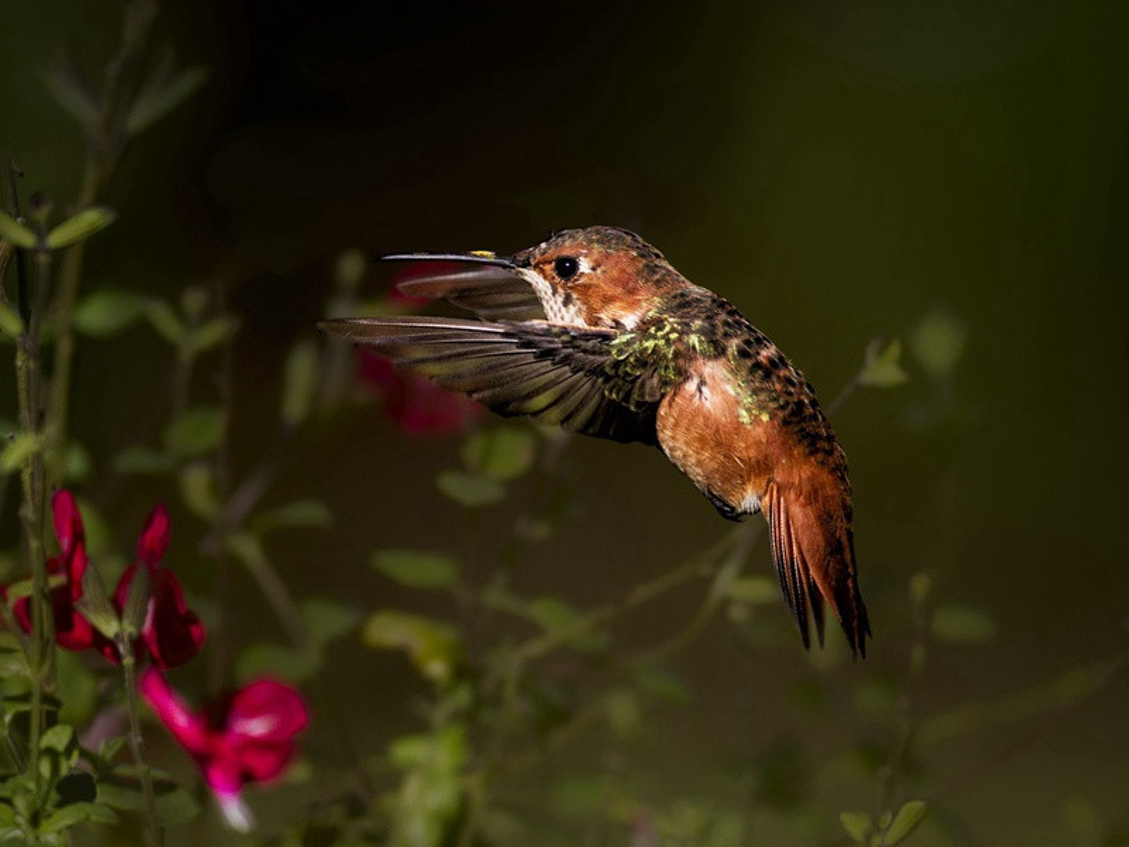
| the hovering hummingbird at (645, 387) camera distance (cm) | 24 |
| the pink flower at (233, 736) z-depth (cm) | 29 |
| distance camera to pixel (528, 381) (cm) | 23 |
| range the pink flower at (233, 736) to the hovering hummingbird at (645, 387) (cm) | 9 |
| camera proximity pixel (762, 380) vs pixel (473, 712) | pixel (762, 380) |
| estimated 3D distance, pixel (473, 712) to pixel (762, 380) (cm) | 11 |
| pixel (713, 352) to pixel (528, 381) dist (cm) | 2 |
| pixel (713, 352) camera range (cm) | 24 |
